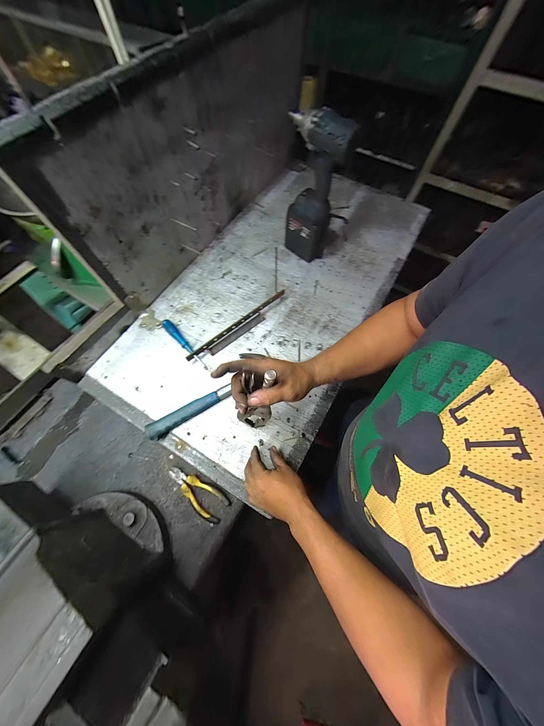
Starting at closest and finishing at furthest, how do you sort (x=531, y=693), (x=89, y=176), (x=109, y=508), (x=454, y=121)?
(x=531, y=693) < (x=89, y=176) < (x=109, y=508) < (x=454, y=121)

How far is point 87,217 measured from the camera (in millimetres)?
428

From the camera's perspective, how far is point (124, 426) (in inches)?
23.40

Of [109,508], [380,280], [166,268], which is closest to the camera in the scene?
[109,508]

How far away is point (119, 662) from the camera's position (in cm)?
31.1

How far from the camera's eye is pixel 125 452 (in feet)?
1.87

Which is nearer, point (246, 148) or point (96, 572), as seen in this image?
point (96, 572)

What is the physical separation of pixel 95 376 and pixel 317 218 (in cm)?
72.3

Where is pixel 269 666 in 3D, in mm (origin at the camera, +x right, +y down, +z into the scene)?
(-9, 1277, 988)

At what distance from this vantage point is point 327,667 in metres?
1.03

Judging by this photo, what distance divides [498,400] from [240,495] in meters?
0.49

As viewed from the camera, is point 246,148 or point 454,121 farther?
point 454,121

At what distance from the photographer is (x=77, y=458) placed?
56.5 cm

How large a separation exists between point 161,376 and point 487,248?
2.095ft

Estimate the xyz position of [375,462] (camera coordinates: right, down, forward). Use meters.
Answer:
(0.137, 0.131, 0.310)

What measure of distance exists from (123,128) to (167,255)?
0.28 meters

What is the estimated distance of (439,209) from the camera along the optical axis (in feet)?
4.54

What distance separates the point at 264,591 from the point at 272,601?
5.8 centimetres

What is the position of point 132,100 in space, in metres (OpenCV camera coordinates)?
(-0.233, -0.439, 0.392)

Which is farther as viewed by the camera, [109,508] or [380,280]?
[380,280]

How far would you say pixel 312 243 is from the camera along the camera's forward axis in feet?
2.34

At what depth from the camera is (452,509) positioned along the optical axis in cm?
19.7

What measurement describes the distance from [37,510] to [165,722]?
403mm
